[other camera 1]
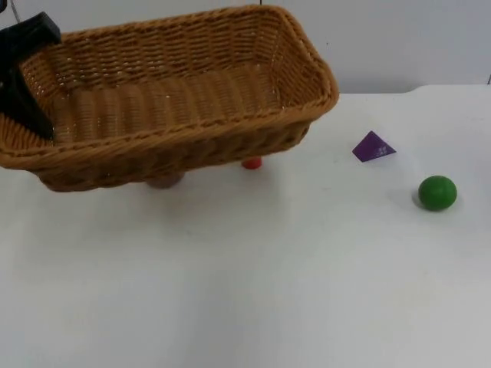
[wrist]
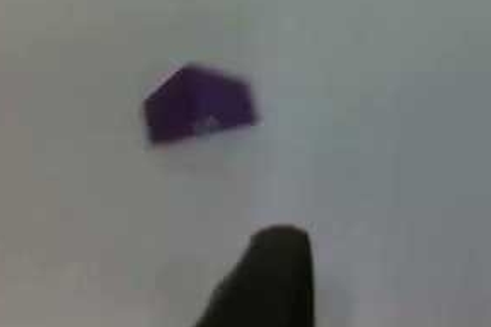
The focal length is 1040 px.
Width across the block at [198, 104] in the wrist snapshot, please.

About 4.0 centimetres

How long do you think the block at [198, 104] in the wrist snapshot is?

About 6.0 centimetres

